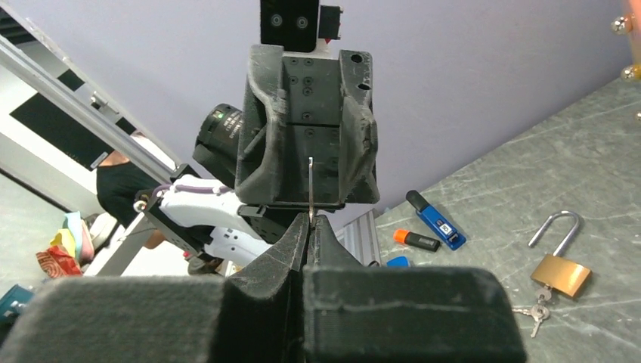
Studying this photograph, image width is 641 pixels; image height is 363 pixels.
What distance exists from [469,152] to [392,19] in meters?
0.332

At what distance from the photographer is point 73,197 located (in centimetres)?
286.6

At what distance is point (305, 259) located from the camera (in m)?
0.095

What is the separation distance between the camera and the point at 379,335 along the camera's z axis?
30 millimetres

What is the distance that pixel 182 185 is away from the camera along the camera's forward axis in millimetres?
456

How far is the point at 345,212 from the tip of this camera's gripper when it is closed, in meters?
0.704

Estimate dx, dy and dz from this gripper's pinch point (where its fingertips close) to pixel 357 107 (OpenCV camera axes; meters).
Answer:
(0.020, -0.052, 0.000)

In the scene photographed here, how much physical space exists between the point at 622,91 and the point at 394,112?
1.322 ft

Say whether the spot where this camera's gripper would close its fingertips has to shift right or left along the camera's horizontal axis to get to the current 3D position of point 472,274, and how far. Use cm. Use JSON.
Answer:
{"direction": "right", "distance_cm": 2.1}

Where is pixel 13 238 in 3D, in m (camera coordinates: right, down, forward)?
(-2.339, 0.438, 2.430)

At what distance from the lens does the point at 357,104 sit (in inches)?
6.09

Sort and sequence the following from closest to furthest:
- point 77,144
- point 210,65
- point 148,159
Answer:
point 210,65 → point 148,159 → point 77,144

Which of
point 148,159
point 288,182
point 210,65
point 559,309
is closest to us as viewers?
point 288,182

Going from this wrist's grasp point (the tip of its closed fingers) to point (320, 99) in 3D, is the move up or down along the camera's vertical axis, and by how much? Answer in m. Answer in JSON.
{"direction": "up", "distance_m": 0.071}

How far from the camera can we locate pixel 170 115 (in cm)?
73.3

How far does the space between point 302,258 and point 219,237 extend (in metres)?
0.454

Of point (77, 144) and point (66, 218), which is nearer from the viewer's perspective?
point (77, 144)

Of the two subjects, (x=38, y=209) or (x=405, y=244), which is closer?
(x=405, y=244)

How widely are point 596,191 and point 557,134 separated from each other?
0.159 metres

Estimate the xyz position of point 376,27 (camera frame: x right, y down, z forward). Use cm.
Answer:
(8.9, -27.5, 58.9)

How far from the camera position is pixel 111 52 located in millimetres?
669

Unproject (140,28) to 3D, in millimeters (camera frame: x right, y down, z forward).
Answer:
(-367, -299, 641)

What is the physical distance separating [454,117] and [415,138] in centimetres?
9.0

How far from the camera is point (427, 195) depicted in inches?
29.23

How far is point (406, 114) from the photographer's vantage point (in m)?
0.681

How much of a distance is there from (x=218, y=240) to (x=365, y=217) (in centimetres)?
41.9

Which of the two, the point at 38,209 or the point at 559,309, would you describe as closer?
the point at 559,309
